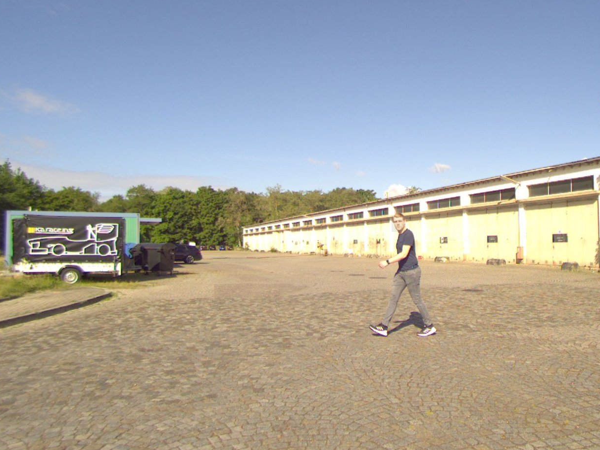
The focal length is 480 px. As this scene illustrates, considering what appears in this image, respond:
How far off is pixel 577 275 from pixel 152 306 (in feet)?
53.3

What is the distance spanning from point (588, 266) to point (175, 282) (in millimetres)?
19713

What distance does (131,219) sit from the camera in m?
27.4

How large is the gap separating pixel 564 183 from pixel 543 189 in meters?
1.51

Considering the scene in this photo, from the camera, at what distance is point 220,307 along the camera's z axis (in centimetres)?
1091

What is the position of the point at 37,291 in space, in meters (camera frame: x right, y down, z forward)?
(-7.06, 1.74, 13.91)

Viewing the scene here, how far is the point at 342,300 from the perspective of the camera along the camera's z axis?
37.6 feet

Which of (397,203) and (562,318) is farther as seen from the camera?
(397,203)

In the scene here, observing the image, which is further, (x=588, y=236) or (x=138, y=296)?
(x=588, y=236)

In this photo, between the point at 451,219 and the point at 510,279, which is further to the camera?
the point at 451,219

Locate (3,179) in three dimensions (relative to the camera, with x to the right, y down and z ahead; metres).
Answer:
(-47.14, -7.01, 82.84)

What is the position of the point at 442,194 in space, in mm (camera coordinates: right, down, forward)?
(11578, -2362, 37987)

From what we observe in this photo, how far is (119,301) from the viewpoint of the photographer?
12.8 m

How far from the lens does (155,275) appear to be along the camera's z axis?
20.6m

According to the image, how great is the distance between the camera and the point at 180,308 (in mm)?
11079

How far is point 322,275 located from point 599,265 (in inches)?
539

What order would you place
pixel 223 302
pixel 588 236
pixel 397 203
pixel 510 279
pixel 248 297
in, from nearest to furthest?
pixel 223 302, pixel 248 297, pixel 510 279, pixel 588 236, pixel 397 203

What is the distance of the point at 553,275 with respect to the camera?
1893cm

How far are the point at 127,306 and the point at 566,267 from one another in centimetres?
2071

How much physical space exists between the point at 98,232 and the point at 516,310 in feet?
47.6

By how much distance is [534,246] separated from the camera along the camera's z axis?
93.5 ft

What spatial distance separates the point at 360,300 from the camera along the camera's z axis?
11.8m

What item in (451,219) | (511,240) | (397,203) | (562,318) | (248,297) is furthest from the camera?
(397,203)
